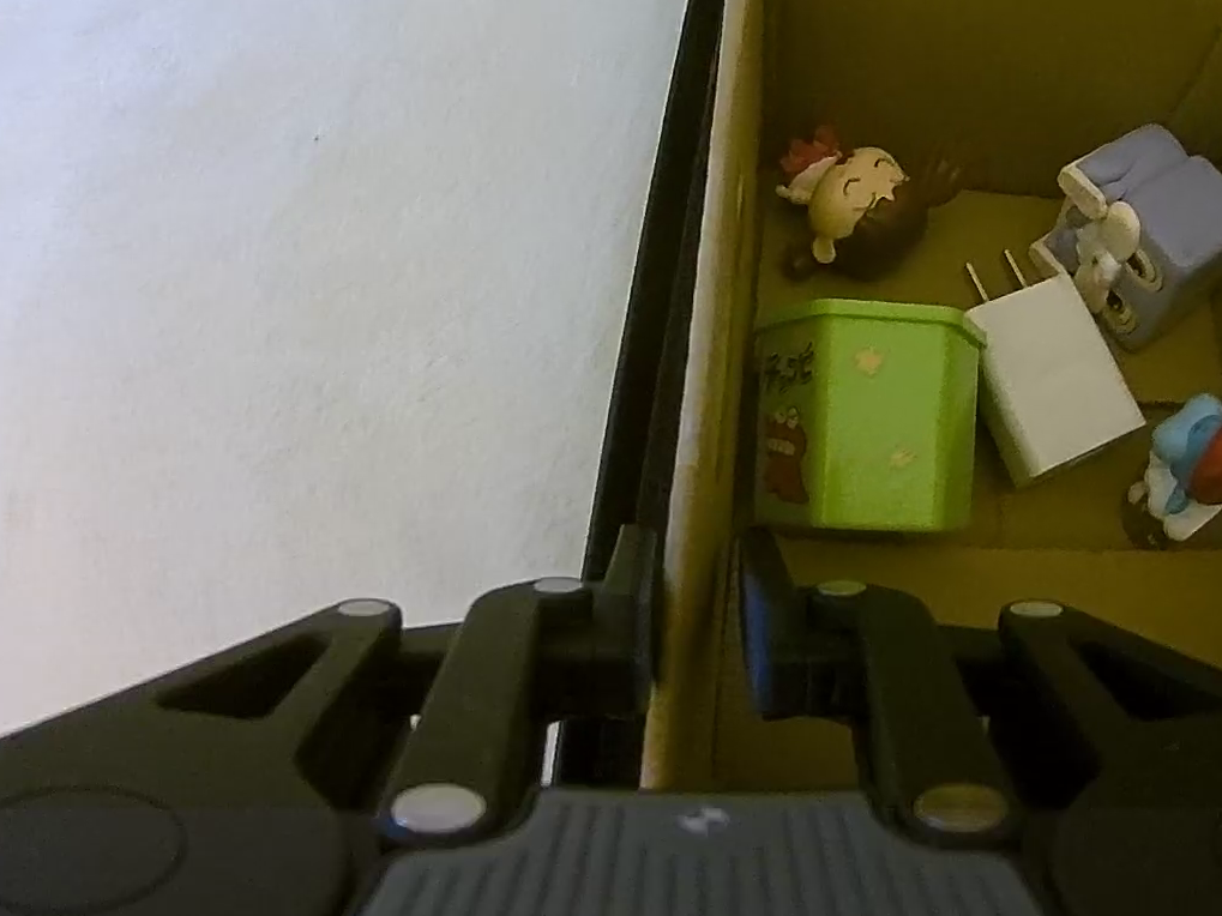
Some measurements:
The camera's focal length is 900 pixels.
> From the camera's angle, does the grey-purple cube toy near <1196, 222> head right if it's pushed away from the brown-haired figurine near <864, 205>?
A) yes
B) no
A
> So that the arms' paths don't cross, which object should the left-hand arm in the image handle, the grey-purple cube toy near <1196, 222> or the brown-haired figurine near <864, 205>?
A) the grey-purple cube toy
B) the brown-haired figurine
B
